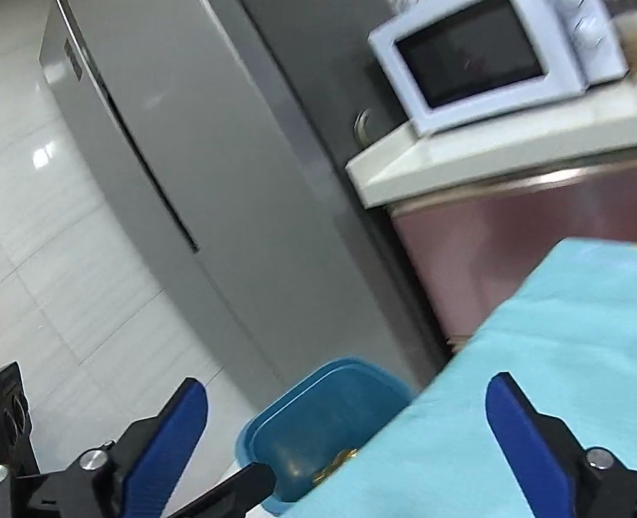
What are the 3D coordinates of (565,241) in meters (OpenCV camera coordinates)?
(0.257, -0.022, 0.342)

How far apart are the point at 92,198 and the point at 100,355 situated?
1.894 ft

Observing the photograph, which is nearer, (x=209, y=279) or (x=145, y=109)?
(x=145, y=109)

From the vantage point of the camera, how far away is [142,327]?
132.5 centimetres

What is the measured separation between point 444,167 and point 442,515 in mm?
492

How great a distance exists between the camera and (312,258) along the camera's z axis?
2.449 feet

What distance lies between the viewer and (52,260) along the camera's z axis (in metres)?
1.129

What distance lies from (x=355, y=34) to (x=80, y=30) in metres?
0.764

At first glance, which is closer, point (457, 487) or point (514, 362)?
point (457, 487)

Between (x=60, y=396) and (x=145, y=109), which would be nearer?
(x=145, y=109)

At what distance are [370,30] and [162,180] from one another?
0.655 m

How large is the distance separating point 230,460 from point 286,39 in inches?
61.02

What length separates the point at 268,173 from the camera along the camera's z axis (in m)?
0.686

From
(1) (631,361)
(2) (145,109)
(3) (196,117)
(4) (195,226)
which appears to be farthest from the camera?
(4) (195,226)

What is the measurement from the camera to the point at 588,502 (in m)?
0.053

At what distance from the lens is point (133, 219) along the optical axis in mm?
1184

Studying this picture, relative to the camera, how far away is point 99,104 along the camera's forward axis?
0.917 metres

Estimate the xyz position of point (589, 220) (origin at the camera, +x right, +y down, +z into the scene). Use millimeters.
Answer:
(382, -61, 445)

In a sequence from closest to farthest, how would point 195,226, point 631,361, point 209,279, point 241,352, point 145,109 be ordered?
point 631,361, point 145,109, point 195,226, point 209,279, point 241,352

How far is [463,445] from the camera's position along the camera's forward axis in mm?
218

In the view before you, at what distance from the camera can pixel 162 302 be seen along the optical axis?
1390 millimetres

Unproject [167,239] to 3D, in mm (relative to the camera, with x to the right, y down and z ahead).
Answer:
(-463, -63, 1108)

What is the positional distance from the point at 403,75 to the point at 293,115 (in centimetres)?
26.3
